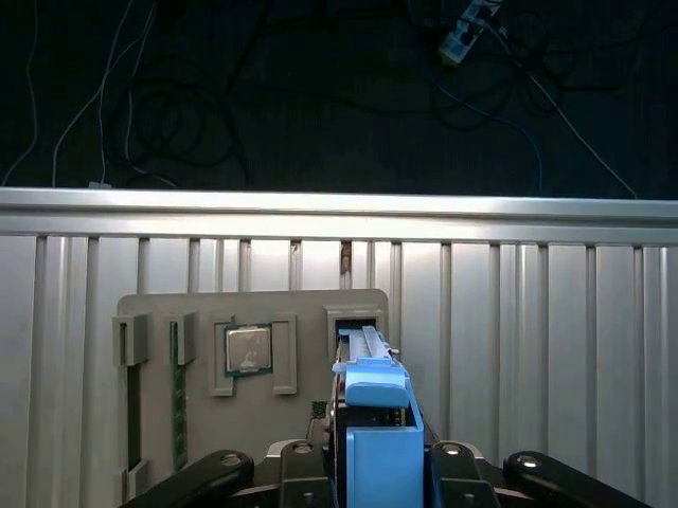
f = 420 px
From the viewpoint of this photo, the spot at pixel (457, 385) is 33 cm away.
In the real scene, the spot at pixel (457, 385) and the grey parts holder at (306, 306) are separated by 14 cm, point to point.
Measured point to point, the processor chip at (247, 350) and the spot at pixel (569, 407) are 26 cm apart.
